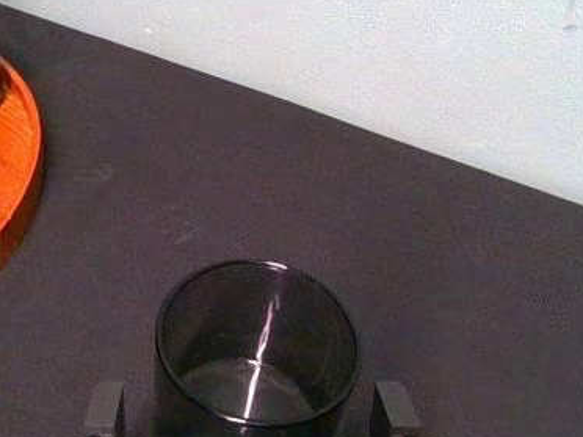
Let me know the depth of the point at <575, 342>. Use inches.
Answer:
11.6 inches or so.
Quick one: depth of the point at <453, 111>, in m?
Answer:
It's roughly 0.389 meters from the lens.
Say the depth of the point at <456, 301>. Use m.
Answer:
The camera is 0.301 meters from the point at <456, 301>.
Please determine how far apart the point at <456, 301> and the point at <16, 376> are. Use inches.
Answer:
Roughly 7.8 inches in a straight line.
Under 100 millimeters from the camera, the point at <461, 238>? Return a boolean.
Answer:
false
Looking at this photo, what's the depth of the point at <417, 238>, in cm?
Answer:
The depth is 33.0 centimeters.
